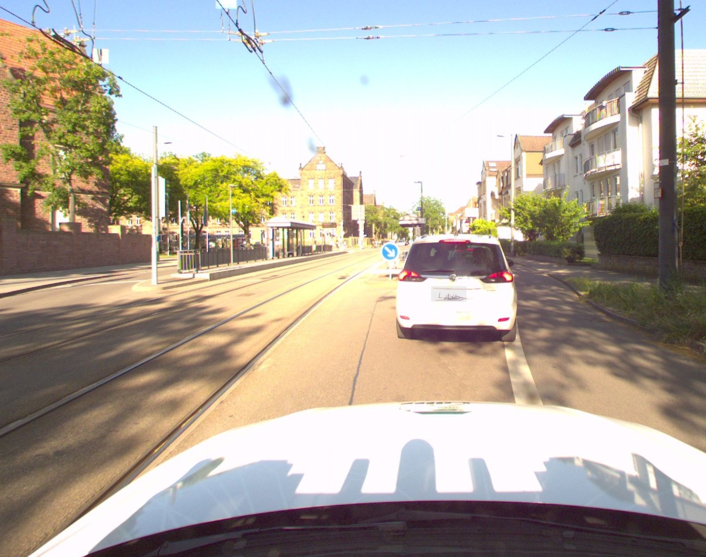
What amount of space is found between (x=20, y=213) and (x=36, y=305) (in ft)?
102

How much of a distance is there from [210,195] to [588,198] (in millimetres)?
44990

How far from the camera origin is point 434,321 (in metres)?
5.95

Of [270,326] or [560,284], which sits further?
[560,284]

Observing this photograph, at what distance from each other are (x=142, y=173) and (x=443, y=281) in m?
62.6

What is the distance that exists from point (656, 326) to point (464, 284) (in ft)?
10.3

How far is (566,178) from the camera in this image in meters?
31.6

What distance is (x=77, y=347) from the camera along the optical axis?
763cm

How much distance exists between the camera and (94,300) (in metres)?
13.5

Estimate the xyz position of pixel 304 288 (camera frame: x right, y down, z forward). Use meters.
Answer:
(-1.41, 0.28, 14.78)

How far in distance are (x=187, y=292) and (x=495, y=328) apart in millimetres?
11498

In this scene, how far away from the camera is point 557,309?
9068mm

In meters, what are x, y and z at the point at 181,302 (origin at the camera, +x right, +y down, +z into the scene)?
(-4.35, 0.57, 12.60)

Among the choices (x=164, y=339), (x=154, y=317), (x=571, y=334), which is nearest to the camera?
(x=571, y=334)

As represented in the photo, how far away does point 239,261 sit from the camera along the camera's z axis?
2821cm

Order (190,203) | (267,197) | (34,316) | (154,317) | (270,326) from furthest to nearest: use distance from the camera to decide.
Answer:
(267,197)
(190,203)
(34,316)
(154,317)
(270,326)

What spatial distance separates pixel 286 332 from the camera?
7761 mm

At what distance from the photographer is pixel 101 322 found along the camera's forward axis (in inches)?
391

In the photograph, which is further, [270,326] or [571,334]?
[270,326]

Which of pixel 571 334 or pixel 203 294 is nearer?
pixel 571 334

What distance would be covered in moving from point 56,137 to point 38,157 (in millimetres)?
1881

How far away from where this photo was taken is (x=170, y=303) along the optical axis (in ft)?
41.0

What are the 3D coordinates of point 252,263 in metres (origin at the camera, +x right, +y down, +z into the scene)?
(-5.77, -1.04, 28.06)
